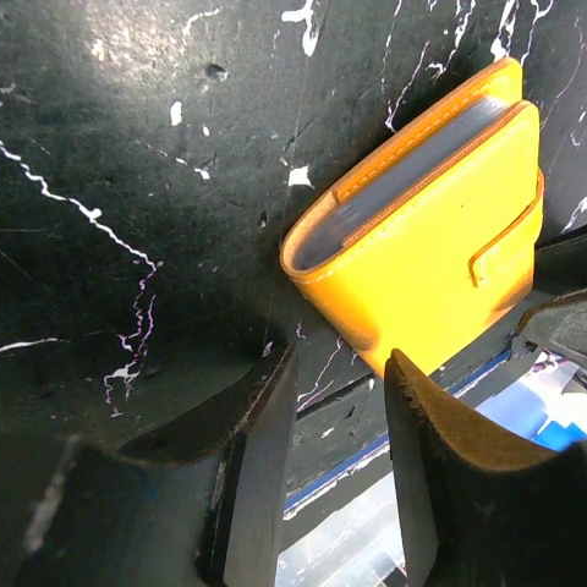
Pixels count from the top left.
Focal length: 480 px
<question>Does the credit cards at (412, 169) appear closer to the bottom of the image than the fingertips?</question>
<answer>No.</answer>
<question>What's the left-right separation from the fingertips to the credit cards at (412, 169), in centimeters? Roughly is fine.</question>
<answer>Right: 2 centimeters.</answer>
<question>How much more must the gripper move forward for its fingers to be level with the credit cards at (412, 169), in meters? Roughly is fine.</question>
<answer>0.02 meters.</answer>
